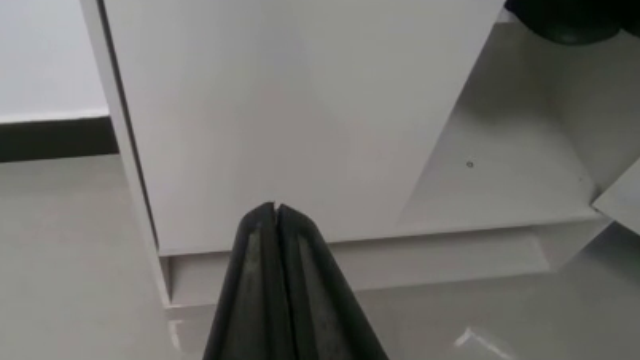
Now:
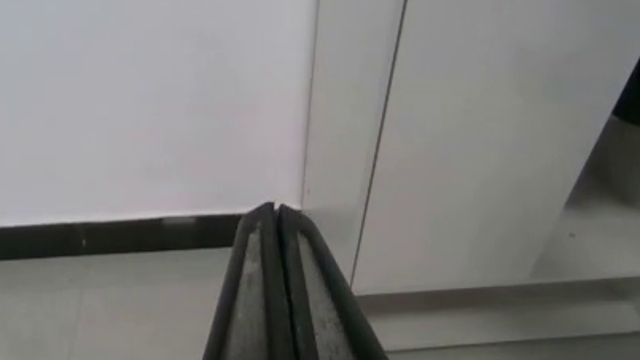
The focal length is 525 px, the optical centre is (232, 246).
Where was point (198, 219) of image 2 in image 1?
[22, 126]
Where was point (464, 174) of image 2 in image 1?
[270, 115]
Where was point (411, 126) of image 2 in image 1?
[162, 51]
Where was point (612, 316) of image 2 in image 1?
[513, 255]
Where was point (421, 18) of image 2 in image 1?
out of view
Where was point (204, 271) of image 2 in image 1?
[36, 191]
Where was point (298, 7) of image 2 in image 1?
out of view
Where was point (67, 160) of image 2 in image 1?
out of view
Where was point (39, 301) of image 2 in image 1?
out of view
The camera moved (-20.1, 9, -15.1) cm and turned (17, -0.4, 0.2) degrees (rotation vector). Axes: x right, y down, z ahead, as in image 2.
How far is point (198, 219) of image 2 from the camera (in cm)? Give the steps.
In image 1: (22, 126)
Lens distortion: small
Corrected for the turn = (22, 126) rotated by (-17, 0.4, -0.2) degrees = (31, 285)
Shift in x = 31 − 198 = -167 px
Pixels from centre = 31 − 232 = -201 px
Depth = (focal length × move right − pixels from centre × move ahead) ÷ shift = (525 × (-20.1) − (-201) × (-15.1)) ÷ (-167) = (-10552.5 − 3035.1) ÷ (-167) = -13587.6 ÷ (-167) = 81.4 cm
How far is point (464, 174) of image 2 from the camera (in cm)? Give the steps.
In image 1: (270, 115)
Lens distortion: small
Corrected for the turn = (270, 115) rotated by (-17, 0.4, -0.2) degrees = (272, 273)
Shift in x = 272 − 464 = -192 px
Pixels from centre = 272 − 232 = 40 px
Depth = (focal length × move right − pixels from centre × move ahead) ÷ shift = (525 × (-20.1) − 40 × (-15.1)) ÷ (-192) = (-10552.5 − (-604)) ÷ (-192) = -9948.5 ÷ (-192) = 51.8 cm
